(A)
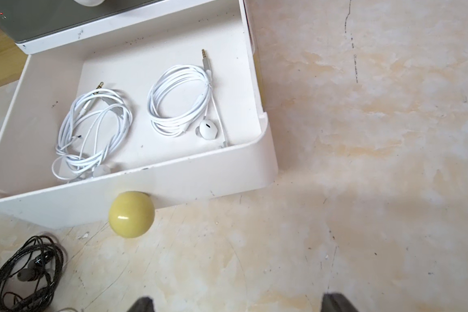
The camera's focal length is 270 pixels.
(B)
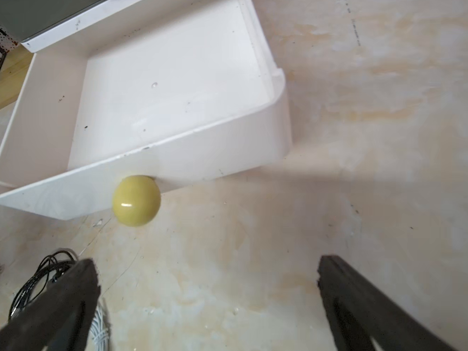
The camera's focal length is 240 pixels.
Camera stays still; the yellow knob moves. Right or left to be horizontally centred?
right
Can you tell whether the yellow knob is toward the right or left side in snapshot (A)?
left
